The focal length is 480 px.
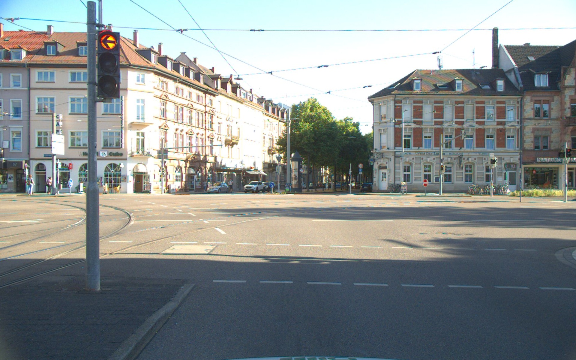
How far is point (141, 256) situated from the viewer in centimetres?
873

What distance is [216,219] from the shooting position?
55.1 feet

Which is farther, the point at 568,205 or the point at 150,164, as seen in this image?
the point at 150,164

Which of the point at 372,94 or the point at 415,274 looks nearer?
the point at 415,274

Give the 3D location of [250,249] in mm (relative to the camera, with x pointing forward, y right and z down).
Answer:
(9940, -877, 1410)

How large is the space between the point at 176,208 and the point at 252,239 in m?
12.1

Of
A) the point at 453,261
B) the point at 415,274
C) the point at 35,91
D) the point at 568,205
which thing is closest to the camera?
the point at 415,274

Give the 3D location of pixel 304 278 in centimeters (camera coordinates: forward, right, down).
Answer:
(730, 17, 146)

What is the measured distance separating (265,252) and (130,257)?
253cm

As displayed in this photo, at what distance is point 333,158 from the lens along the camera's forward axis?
75.1 metres

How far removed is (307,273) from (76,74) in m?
57.5

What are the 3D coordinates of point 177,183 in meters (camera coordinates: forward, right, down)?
(65.59, -15.66, 0.86)

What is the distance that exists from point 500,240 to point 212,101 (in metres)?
66.9

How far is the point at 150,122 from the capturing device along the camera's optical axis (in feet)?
192

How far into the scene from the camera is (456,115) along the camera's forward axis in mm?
58108

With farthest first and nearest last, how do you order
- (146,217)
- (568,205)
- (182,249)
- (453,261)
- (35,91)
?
(35,91) > (568,205) > (146,217) > (182,249) > (453,261)

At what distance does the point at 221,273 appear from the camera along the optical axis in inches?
295

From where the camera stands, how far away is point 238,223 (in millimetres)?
15112

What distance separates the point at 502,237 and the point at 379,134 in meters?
47.3

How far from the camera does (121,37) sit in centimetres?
615

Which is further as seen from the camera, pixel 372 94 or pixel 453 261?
pixel 372 94

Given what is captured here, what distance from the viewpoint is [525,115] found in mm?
58189

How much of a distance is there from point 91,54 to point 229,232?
7141 millimetres
